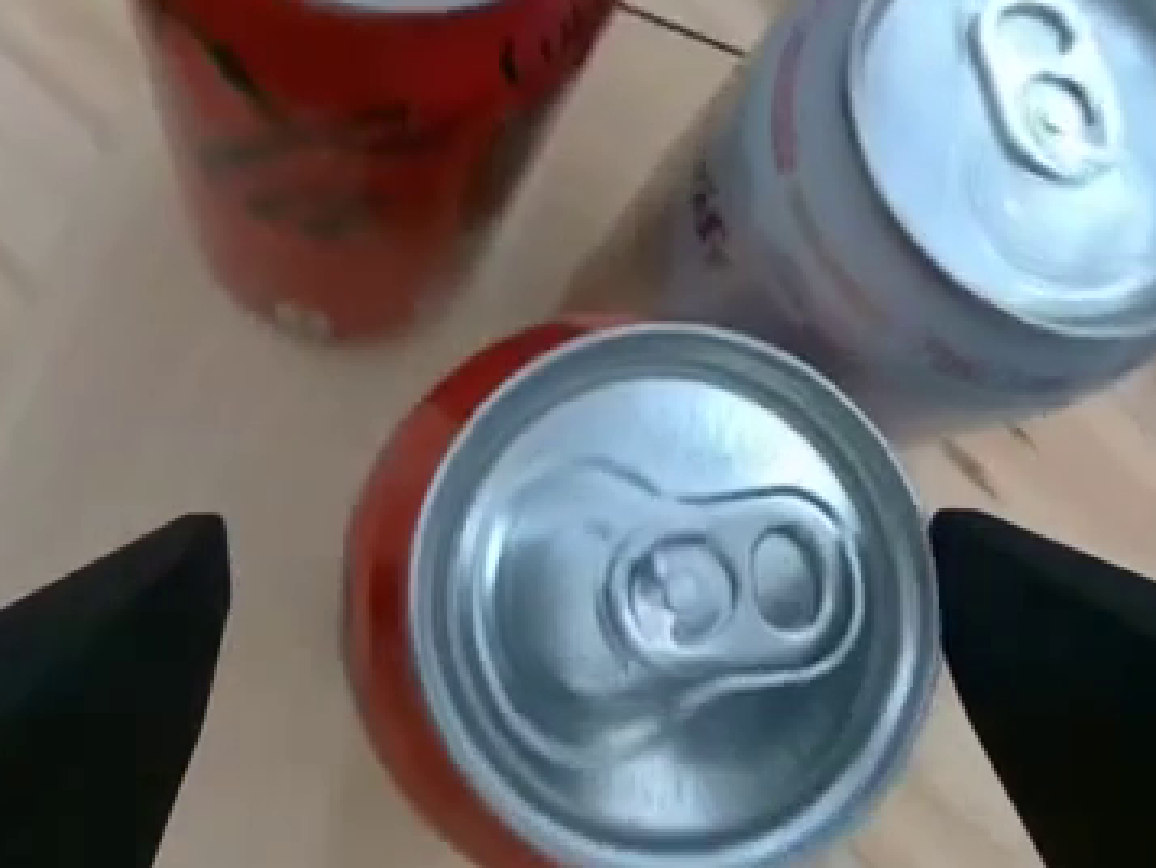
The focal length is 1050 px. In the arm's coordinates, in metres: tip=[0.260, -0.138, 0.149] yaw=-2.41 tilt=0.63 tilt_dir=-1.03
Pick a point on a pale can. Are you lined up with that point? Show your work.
Pale can: pixel (986, 150)
Going straight down, the gripper lands at: (448, 604)
Gap right in the image ~ 0.045 m
Gap up in the image ~ 0.044 m
Image right, in the arm's axes = (cos(yaw), sin(yaw)) = (cos(-2.41), sin(-2.41)) = (-0.744, -0.668)
Image up, in the arm's axes = (-sin(yaw), cos(yaw)) = (0.668, -0.744)
Move = gap right * image right + gap up * image up = 0.045 * (-0.744, -0.668) + 0.044 * (0.668, -0.744) = (-0.004, -0.063) m
Target = tip + move = (0.260, -0.138) + (-0.004, -0.063) = (0.256, -0.201) m
Length of the move = sqrt((-0.004)**2 + (-0.063)**2) = 0.063 m
Lined up (within 0.02 m)? 0.063 >= 0.02, so no
